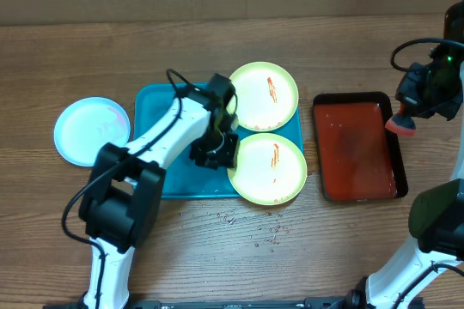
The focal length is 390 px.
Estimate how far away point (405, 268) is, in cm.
57.5
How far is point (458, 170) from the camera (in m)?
0.482
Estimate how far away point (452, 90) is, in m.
0.607
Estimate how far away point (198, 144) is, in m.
0.780
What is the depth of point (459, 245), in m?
0.499
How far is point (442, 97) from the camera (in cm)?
63.0
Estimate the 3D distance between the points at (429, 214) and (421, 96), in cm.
25.0
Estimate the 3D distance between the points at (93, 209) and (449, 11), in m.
0.615
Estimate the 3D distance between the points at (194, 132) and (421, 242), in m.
0.358
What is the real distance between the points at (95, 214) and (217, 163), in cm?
34.7
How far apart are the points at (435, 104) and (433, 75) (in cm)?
5.5
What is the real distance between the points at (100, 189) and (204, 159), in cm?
33.3
